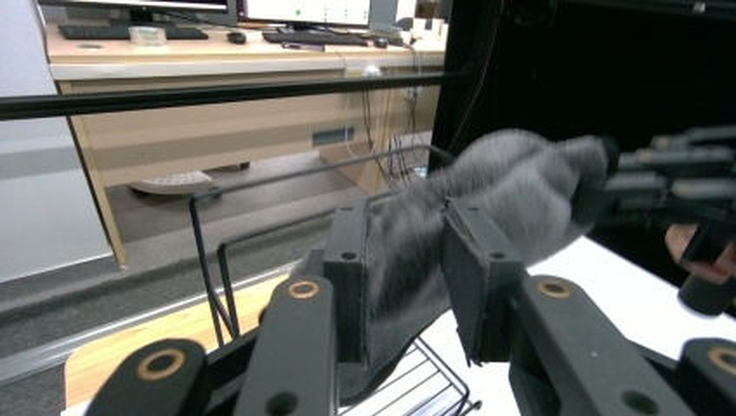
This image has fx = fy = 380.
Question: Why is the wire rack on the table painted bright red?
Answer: It isn't red; it's black

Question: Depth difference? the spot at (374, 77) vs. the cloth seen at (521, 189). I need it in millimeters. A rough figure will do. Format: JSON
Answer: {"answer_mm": 1095}

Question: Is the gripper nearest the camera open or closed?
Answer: Open, at least partly

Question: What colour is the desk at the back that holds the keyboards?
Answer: The desk is a light wood or beige colour.

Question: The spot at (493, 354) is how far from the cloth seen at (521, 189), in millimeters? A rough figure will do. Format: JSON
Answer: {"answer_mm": 99}

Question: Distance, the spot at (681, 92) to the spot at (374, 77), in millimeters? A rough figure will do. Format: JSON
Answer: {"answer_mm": 940}

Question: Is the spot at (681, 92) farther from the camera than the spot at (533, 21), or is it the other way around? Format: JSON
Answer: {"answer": "spot at (533, 21)"}

